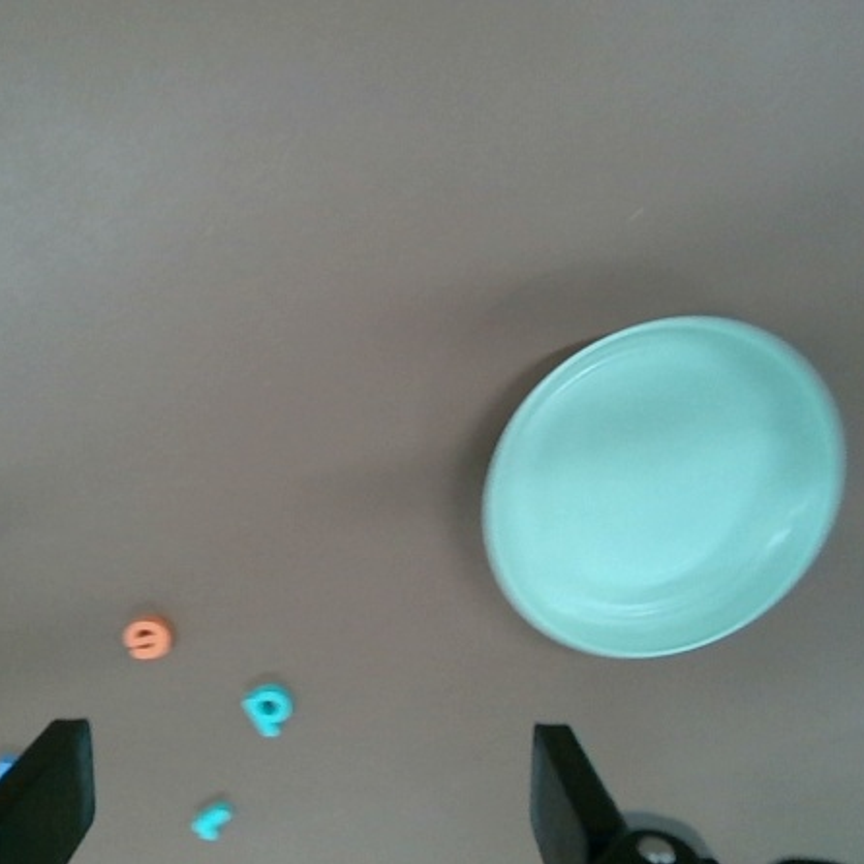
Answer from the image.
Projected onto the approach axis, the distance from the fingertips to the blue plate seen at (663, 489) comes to 0.271 m.
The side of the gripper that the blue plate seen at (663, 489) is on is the right.
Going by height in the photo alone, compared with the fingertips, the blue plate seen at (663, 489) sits higher.
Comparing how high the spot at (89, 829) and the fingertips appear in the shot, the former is lower.
